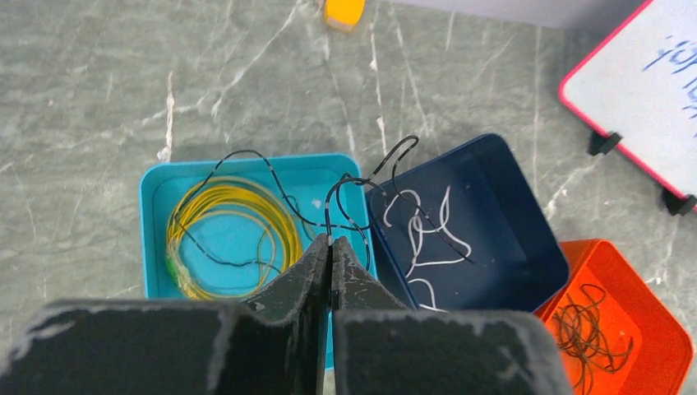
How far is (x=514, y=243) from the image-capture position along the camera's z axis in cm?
43.2

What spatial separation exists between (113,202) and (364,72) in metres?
0.293

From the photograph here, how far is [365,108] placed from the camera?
407mm

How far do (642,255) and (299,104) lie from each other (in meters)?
0.517

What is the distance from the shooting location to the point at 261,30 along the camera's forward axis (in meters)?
0.386

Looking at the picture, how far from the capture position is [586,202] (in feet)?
1.590

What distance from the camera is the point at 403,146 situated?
0.413m

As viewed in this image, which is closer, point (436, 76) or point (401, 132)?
point (401, 132)

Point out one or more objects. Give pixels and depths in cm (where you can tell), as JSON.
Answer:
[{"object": "white cable", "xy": [415, 234]}, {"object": "yellow coil", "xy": [230, 191], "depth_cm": 33.1}, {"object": "thin black cable", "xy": [327, 212]}, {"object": "navy tray", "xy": [526, 222], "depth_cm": 40.8}, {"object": "teal tray", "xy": [246, 162], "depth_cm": 30.7}]

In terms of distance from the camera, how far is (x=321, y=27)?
1.344 feet

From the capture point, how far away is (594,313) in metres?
0.449

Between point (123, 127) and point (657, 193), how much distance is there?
71.2cm

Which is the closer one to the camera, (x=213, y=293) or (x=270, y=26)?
(x=213, y=293)

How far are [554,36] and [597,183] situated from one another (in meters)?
0.228

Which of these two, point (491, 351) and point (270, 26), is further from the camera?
point (270, 26)

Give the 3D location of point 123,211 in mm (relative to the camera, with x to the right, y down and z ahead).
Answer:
(-200, 10, 314)

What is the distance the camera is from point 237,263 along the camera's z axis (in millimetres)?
332

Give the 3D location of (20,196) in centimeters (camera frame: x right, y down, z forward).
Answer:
(-27.4, -0.3, 29.3)
